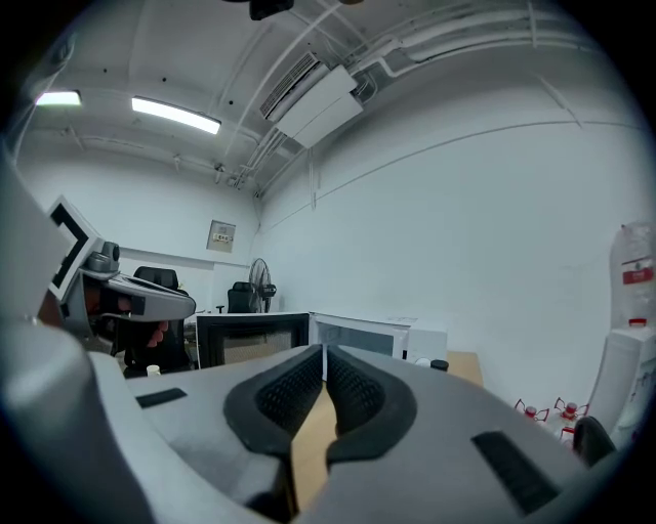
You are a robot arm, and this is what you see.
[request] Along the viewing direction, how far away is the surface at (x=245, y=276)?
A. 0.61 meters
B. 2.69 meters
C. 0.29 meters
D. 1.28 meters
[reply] B. 2.69 meters
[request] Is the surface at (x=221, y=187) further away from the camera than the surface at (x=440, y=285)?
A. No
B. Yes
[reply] B. Yes
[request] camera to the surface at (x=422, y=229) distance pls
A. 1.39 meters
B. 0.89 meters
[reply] B. 0.89 meters
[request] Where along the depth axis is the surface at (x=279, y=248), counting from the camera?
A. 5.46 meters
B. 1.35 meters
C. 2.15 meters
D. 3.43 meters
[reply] C. 2.15 meters
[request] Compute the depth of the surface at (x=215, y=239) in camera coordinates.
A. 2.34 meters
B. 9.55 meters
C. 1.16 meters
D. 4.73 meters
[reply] A. 2.34 meters
